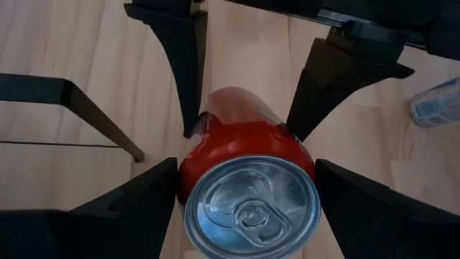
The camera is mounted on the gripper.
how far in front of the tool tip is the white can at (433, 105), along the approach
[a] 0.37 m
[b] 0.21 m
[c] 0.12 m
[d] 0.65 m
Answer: b
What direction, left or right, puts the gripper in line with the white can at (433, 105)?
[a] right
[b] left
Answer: a
